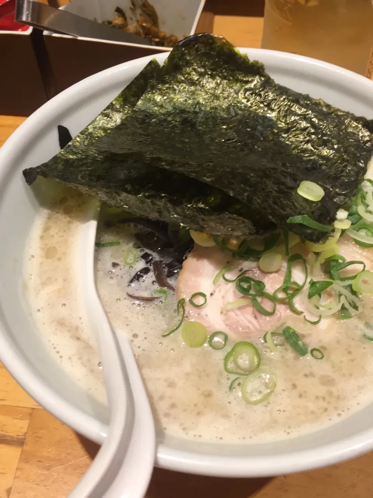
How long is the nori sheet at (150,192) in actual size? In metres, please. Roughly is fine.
0.11 metres.
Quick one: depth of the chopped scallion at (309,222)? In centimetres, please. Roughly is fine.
25 centimetres.
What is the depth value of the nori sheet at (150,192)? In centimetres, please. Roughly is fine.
26 centimetres.
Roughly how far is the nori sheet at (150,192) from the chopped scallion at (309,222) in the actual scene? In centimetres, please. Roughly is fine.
7 centimetres.
